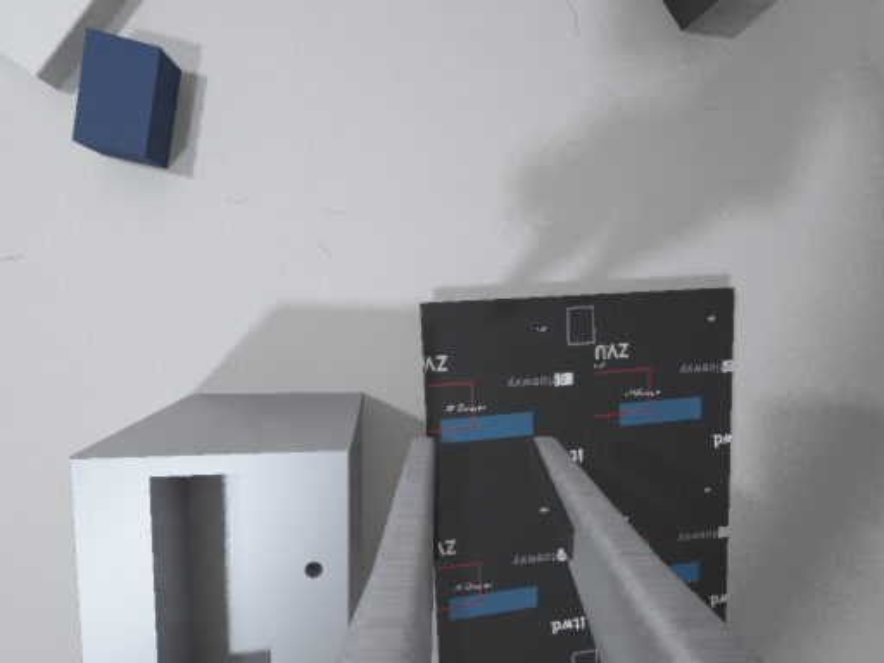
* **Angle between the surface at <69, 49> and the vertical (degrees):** 1
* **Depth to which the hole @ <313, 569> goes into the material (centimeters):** 0.5
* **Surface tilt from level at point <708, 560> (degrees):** 0
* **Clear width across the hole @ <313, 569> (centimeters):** 0.5
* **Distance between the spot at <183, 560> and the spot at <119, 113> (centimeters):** 14.0
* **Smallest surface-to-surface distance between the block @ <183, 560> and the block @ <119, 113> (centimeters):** 8.3
